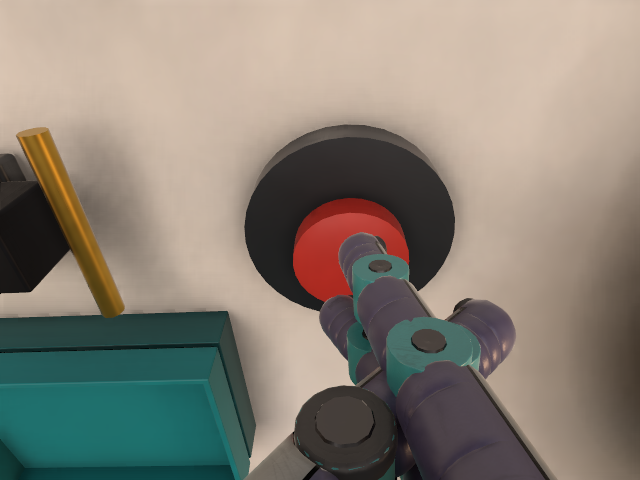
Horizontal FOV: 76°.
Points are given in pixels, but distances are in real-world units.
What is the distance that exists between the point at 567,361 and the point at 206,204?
0.888 ft

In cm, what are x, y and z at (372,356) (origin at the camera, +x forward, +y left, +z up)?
(9.9, -1.3, -2.8)

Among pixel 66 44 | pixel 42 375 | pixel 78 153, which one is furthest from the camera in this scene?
pixel 42 375

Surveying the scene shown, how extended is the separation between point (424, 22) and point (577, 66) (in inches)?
2.89

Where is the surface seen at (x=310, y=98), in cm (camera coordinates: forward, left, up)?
(19.4, 0.5, 6.7)

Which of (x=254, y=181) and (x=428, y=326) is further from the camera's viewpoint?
(x=254, y=181)

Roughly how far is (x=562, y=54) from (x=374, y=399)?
0.604 ft

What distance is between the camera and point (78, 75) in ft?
0.624

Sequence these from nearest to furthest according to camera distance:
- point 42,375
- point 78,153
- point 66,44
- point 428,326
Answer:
point 428,326 → point 66,44 → point 78,153 → point 42,375

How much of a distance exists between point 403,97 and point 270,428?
28.4 cm

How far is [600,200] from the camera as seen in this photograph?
0.727ft

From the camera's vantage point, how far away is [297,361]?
0.298m

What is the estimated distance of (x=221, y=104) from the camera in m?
0.197

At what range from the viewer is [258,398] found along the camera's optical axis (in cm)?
32.2

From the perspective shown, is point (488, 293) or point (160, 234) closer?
point (160, 234)

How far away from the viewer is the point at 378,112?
0.197 meters

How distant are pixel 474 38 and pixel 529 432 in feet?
1.038

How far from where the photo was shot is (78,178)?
8.64 inches

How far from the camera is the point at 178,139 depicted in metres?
0.206

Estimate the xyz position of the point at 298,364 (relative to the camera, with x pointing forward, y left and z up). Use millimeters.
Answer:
(299, 16, -91)

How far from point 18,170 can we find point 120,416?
0.171m

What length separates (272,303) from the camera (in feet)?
0.875

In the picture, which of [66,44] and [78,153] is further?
[78,153]
